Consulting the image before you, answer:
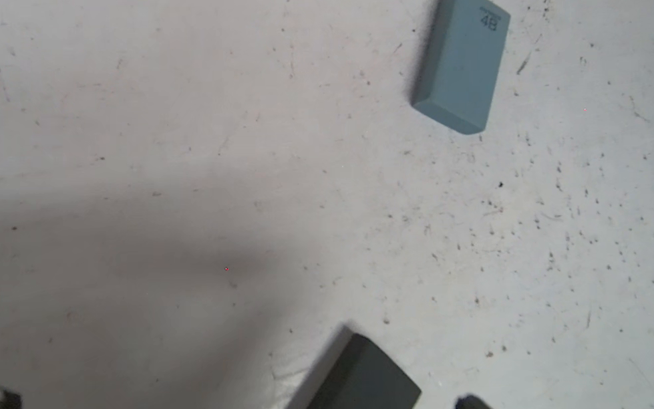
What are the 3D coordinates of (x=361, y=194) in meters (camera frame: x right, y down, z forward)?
(0.010, -0.004, 0.156)

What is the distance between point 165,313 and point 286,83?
0.08 m

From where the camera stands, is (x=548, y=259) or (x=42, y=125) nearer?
(x=42, y=125)

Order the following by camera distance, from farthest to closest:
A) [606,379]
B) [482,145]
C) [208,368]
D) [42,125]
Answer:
1. [606,379]
2. [482,145]
3. [208,368]
4. [42,125]

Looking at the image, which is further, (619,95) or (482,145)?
(619,95)

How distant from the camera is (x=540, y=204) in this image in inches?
7.58

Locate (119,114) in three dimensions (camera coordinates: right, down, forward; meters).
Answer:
(-0.060, -0.024, 0.120)

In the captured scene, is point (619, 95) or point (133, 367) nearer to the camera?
point (133, 367)

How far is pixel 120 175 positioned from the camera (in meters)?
0.12

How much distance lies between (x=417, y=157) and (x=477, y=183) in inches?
1.04

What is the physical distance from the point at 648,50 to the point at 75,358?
10.10 inches

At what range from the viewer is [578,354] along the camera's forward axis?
7.74 inches

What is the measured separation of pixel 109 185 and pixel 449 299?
0.392 feet

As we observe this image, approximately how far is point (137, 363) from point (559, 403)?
6.00 inches

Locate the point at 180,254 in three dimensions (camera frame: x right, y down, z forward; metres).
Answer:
(-0.043, 0.014, 0.127)

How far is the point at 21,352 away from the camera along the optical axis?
0.351ft

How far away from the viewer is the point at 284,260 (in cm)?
14.3

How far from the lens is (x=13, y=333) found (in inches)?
4.18

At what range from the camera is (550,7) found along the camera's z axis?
0.662 ft

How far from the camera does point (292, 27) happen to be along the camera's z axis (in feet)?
0.48

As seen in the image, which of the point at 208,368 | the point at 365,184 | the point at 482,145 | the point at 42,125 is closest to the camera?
the point at 42,125

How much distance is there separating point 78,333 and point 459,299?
0.12 meters

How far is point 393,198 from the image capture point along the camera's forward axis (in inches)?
6.38
